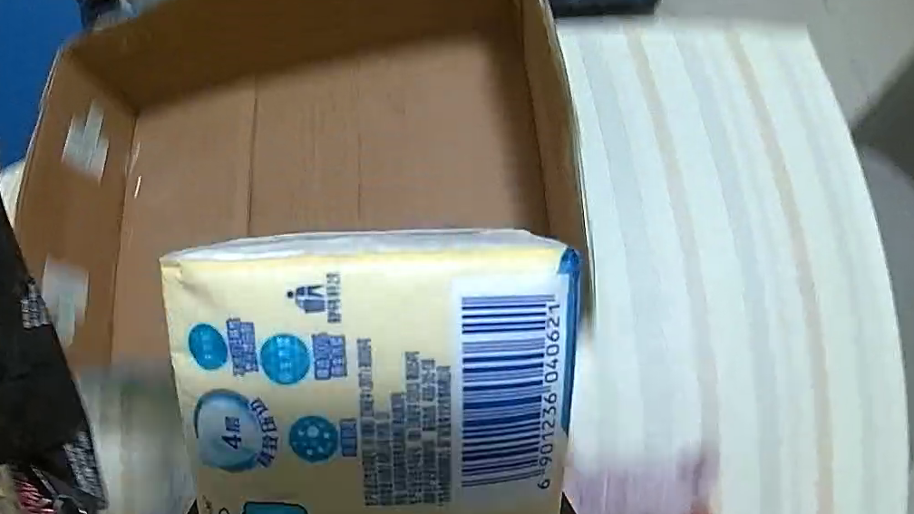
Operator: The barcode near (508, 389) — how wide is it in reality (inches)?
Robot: I'd say 0.5 in.
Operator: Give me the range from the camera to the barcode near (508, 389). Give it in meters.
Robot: Depth: 0.077 m.
